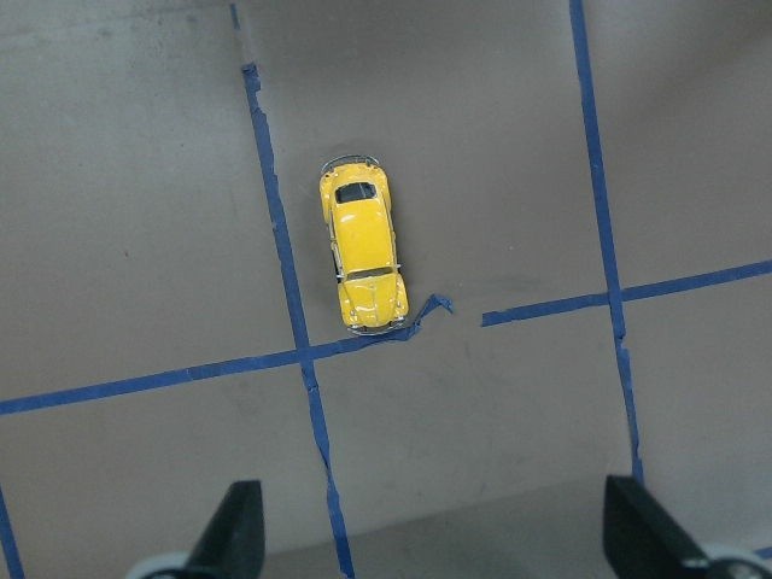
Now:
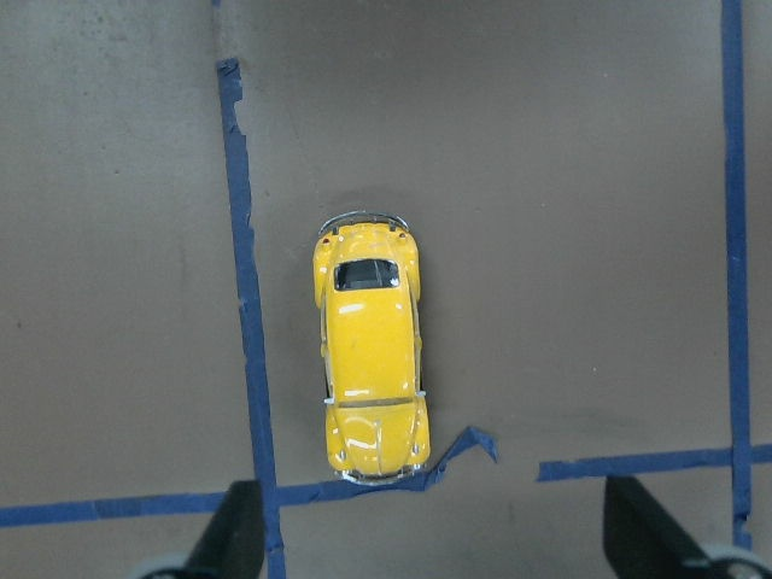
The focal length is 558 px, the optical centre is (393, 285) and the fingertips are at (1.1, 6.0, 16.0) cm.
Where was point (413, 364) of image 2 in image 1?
[392, 247]
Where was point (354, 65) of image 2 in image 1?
[332, 61]
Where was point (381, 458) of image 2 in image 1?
[377, 315]
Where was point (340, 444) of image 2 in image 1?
[351, 308]
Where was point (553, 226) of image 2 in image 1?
[473, 155]
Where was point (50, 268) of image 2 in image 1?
[143, 213]
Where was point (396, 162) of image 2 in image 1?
[366, 121]
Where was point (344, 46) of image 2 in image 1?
[324, 49]
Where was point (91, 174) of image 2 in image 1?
[165, 148]
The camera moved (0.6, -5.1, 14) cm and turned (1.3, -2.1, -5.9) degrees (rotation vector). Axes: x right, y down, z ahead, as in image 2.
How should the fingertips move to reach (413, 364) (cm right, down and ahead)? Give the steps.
Match in image 1: (392, 247)
Lens distortion: small
Without the rotation = (392, 247) rotated by (-1.3, 2.1, 5.9) degrees = (416, 261)
Shift in y = 261 - 364 = -103 px
Pixels from centre = 261 - 285 = -24 px
Depth = (focal length · move down - pixels from centre · move ahead) / shift = (558 · (-5.1) - (-24) · 14) / (-103) = (-2845.8 - (-336)) / (-103) = -2509.8 / (-103) = 24.4 cm
Right of the camera = (x - centre x) · depth / focal length = (413 - 393) · 24.4 / 558 = 0.9 cm
Down from the camera = (y - centre y) · depth / focal length = (364 - 285) · 24.4 / 558 = 3.5 cm
From the fingertips = (right, down, depth) - fingertips = (0.9, 3.5, 24.4) - (1.1, 6.0, 16.0) = (-0.2, -2.5, 8.4) cm
Would closing now pinch that exact spot? no
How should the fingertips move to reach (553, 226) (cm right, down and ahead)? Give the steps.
Match in image 1: (473, 155)
Lens distortion: small
Without the rotation = (473, 155) rotated by (-1.3, 2.1, 5.9) degrees = (506, 177)
Shift in y = 177 - 226 = -49 px
Pixels from centre = 177 - 285 = -108 px
Depth = (focal length · move down - pixels from centre · move ahead) / shift = (558 · (-5.1) - (-108) · 14) / (-49) = (-2845.8 - (-1512)) / (-49) = -1333.8 / (-49) = 27.2 cm
Right of the camera = (x - centre x) · depth / focal length = (553 - 393) · 27.2 / 558 = 7.8 cm
Down from the camera = (y - centre y) · depth / focal length = (226 - 285) · 27.2 / 558 = -2.9 cm
From the fingertips = (right, down, depth) - fingertips = (7.8, -2.9, 27.2) - (1.1, 6.0, 16.0) = (6.7, -8.9, 11.2) cm
Would closing now pinch that exact spot? no
